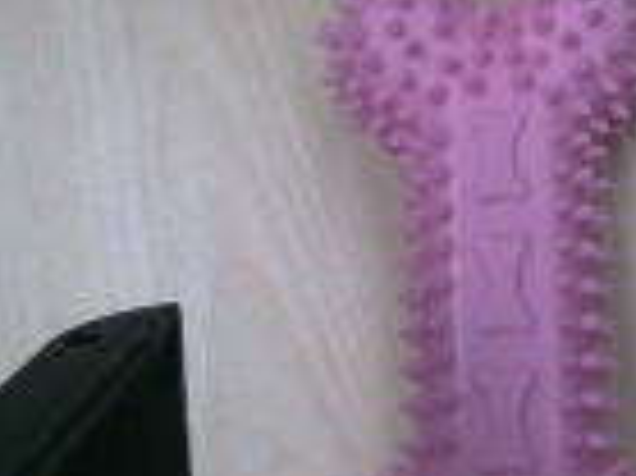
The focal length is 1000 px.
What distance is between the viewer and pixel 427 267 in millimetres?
154

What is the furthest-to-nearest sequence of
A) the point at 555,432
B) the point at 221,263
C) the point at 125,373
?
the point at 221,263, the point at 555,432, the point at 125,373

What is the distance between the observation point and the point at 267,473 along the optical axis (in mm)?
176

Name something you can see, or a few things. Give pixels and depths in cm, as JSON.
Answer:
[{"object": "pink toy", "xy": [505, 308], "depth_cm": 14.6}]

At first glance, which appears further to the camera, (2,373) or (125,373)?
(2,373)

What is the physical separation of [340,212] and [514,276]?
1.86 inches

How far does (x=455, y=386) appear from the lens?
145 millimetres

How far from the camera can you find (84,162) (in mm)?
201

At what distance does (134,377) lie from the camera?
86 mm

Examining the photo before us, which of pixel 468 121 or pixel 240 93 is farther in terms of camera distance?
pixel 240 93

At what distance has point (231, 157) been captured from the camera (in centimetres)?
19.4

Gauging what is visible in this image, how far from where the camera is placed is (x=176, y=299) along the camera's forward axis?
18.9cm

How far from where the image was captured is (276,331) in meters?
0.183

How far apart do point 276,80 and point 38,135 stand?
48 millimetres

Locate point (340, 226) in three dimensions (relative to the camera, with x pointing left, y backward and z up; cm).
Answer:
(-0.5, -18.6, 0.2)

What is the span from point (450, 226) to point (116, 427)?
82mm

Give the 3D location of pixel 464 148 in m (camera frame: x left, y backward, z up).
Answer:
(-0.023, -0.156, 0.014)

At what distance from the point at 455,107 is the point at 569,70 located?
0.063ft
